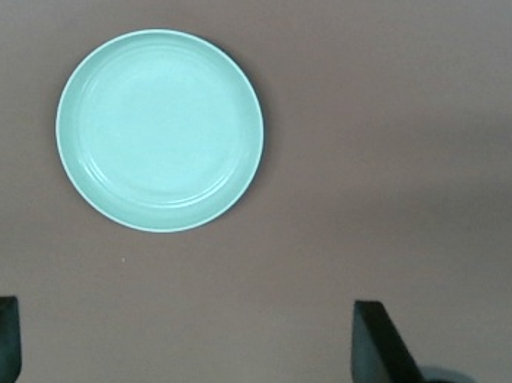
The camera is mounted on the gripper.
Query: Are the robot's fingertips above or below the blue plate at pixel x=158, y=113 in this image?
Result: In the image, the robot's fingertips are below the blue plate at pixel x=158, y=113.
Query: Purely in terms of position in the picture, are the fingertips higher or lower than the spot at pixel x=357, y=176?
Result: The fingertips are lower in the picture.
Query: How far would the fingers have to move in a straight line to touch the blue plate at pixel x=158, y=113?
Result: My estimate: 15.8 inches.
